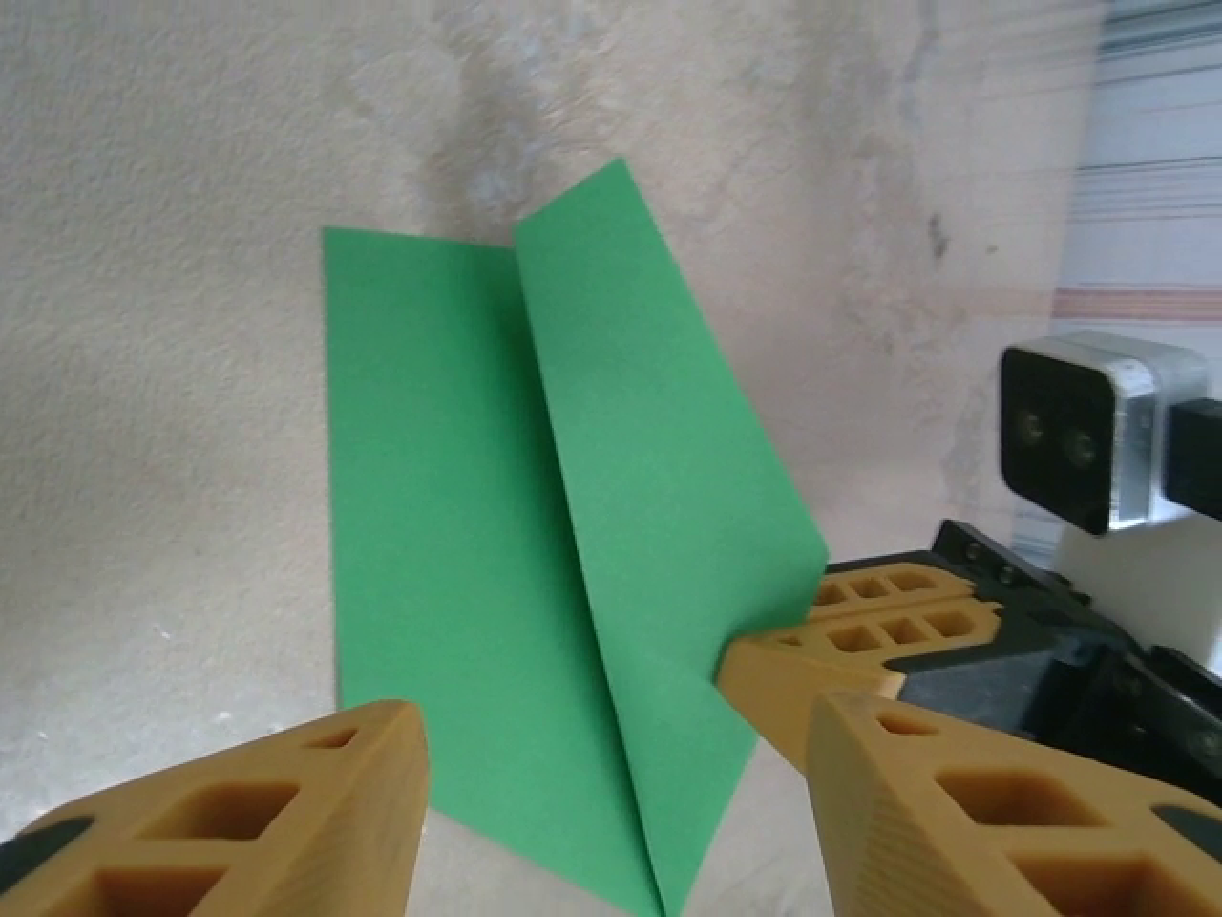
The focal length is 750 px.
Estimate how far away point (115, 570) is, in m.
0.11
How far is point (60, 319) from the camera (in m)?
0.10
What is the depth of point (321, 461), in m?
0.13
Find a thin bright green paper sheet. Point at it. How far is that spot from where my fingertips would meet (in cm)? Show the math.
Where the fingertips would meet: pixel (609, 725), depth ≈ 9.4 cm
Thin bright green paper sheet: pixel (587, 746), depth ≈ 18.9 cm
Ahead = object depth - fingertip depth = 18.9 - 9.4 = 9.5 cm
Right of the fingertips ≈ -0.5 cm
Down from the fingertips ≈ 4.0 cm
Total distance = √(ahead² + right² + down²) = √(9.5² + (-0.5)² + 4.0²) = 10.3 cm
